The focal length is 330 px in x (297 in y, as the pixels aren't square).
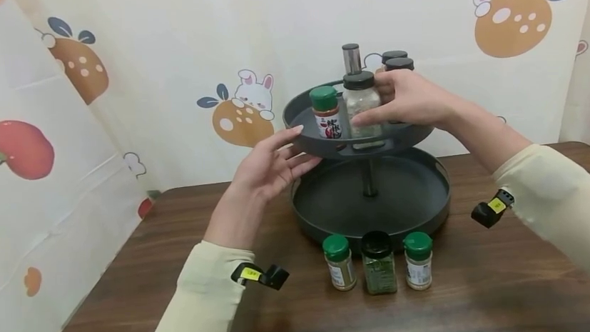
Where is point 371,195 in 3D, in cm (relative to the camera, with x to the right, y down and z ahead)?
(15.0, 6.5, 63.5)

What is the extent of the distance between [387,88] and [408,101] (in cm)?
7.3

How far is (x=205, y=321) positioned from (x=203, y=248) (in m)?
0.086

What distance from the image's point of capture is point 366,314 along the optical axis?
1.520 ft

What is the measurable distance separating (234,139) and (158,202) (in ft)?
0.856

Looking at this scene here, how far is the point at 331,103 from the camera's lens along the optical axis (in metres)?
0.443

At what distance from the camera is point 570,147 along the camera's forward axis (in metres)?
0.645

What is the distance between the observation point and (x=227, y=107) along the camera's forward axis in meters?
0.699

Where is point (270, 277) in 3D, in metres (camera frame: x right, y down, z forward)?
(-0.027, 0.149, 0.419)

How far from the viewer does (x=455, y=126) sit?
0.354m

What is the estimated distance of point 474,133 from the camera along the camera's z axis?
0.342 metres

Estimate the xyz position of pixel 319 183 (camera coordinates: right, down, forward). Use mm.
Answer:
(54, 43, 732)

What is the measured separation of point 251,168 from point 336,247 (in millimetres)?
164

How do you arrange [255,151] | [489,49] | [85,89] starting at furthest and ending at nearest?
[85,89] > [489,49] > [255,151]

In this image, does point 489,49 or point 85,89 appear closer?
point 489,49

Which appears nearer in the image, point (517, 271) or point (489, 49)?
point (517, 271)

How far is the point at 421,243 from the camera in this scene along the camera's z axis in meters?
0.428

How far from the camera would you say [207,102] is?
68.9 cm

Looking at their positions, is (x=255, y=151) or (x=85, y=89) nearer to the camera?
(x=255, y=151)

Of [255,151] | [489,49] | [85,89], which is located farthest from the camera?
[85,89]

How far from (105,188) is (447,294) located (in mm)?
629

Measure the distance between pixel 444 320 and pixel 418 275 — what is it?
0.071m

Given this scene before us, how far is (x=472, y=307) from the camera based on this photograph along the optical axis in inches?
17.03
